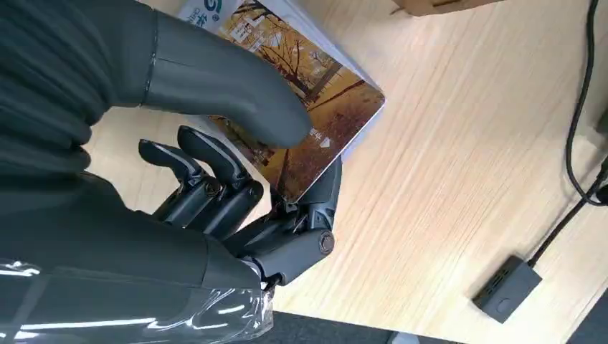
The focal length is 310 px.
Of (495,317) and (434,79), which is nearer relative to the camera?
(434,79)

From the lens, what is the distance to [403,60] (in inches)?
8.69

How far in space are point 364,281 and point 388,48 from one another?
0.641 feet

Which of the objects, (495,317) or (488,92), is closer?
(488,92)

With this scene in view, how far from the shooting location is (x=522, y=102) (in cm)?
27.0

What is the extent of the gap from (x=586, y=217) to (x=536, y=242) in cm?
7.2

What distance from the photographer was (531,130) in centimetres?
28.5

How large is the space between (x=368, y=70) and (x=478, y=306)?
0.28m

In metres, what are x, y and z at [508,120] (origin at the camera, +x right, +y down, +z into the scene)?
(0.181, -0.048, 0.272)

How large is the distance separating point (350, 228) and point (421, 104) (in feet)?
0.37

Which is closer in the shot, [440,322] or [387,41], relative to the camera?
[387,41]

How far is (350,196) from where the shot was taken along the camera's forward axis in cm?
24.4

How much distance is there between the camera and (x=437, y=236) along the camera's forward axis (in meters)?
0.29

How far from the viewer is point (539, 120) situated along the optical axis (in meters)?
0.28

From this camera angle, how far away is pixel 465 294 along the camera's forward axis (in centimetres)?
33.6

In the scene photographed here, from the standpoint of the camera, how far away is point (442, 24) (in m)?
0.22

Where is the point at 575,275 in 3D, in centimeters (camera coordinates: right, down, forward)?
(34.5, 12.9, 39.1)
